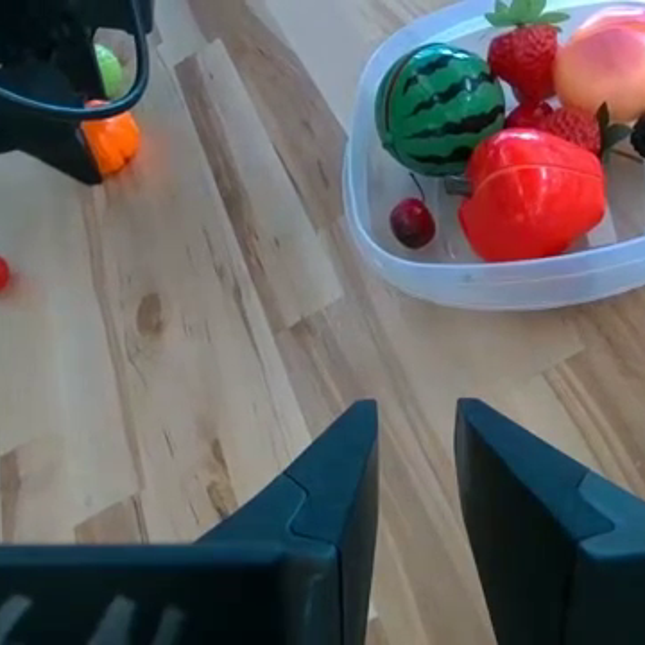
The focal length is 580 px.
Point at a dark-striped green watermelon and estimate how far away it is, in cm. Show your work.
Location: (438, 92)
Edge pixels: (393, 157), (481, 57)
Span in pixels = √((481 − 393)² + (157 − 57)²) = 133 px
True span ≈ 6.5 cm
Depth = focal length × true span ÷ span in pixels = 580 × 6.5 ÷ 133 = 28.3 cm
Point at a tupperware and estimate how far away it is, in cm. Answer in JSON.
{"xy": [617, 260], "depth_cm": 23.6}
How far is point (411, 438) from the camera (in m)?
0.260
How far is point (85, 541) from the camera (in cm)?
28.9
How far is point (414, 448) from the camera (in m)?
0.257
